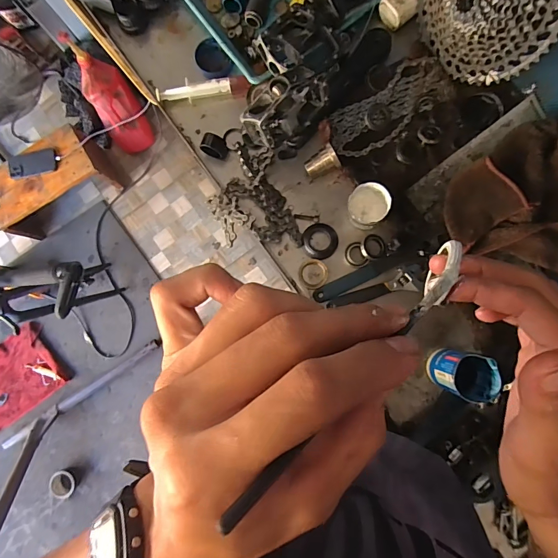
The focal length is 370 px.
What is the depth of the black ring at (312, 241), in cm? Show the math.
Endpoints: (319, 222), (319, 260)
Physical span ≈ 5.3 cm
Apparent span = 260 - 222 = 38 px
Distance from the camera = focal length · physical span / apparent span = 370 · 5.3 / 38 = 51.6 cm
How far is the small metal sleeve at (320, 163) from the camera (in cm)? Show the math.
Endpoints: (304, 170), (337, 155)
Physical span ≈ 4.9 cm
Apparent span = √((337 - 304)² + (170 - 155)²) = 36 px
Distance from the camera = focal length · physical span / apparent span = 370 · 4.9 / 36 = 50.4 cm
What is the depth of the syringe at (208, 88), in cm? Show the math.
Endpoints: (156, 93), (250, 85)
Physical span ≈ 13.9 cm
Apparent span = √((250 - 156)² + (93 - 85)²) = 94 px
Distance from the camera = focal length · physical span / apparent span = 370 · 13.9 / 94 = 54.7 cm
